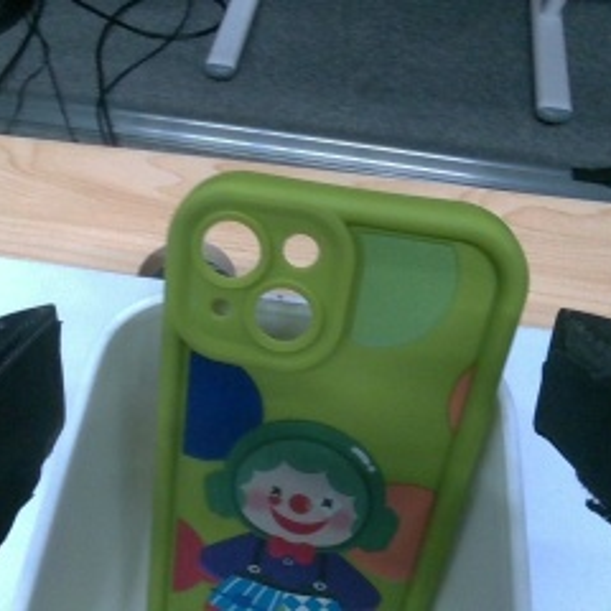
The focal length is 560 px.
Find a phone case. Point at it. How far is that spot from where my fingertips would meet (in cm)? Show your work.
Where the fingertips would meet: pixel (287, 336), depth ≈ 11.2 cm
Phone case: pixel (337, 347), depth ≈ 12.4 cm
Ahead = object depth − fingertip depth = 12.4 − 11.2 = 1.2 cm
Right of the fingertips ≈ 1.2 cm
Down from the fingertips ≈ 0.3 cm
Distance = √(ahead² + right² + down²) = √(1.2² + 1.2² + 0.3²) = 1.7 cm
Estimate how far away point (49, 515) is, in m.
0.113
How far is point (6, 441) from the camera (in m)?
0.073
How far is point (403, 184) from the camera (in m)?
0.312
